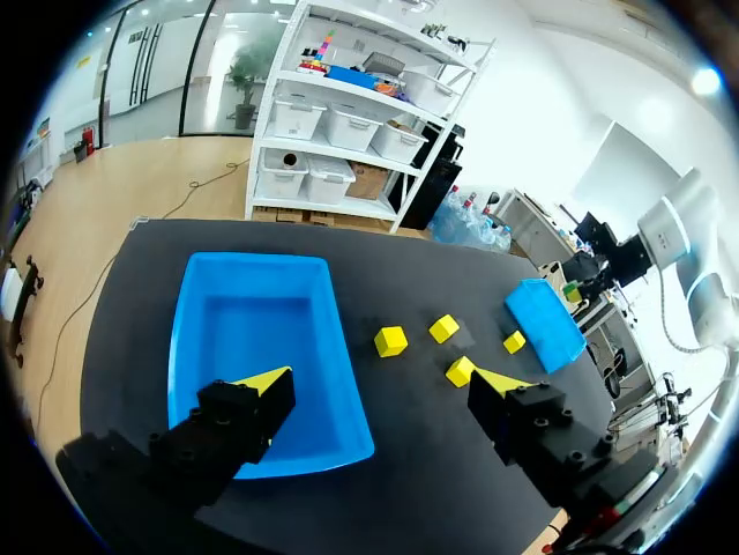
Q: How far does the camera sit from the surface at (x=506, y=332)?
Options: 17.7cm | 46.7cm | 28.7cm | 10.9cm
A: 46.7cm
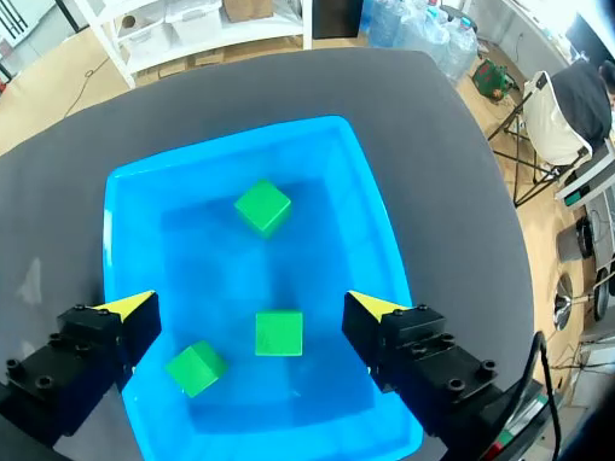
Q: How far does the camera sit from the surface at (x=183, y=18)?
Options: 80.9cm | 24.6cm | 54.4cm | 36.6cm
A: 80.9cm
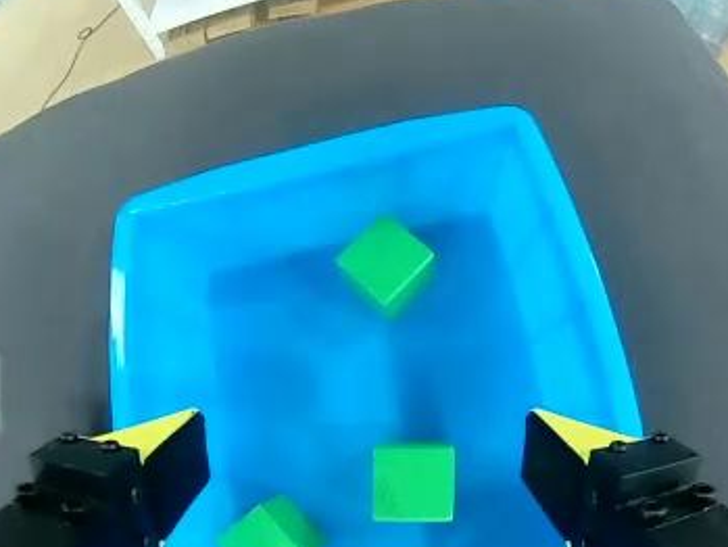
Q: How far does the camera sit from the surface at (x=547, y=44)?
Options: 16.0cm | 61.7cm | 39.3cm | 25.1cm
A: 25.1cm
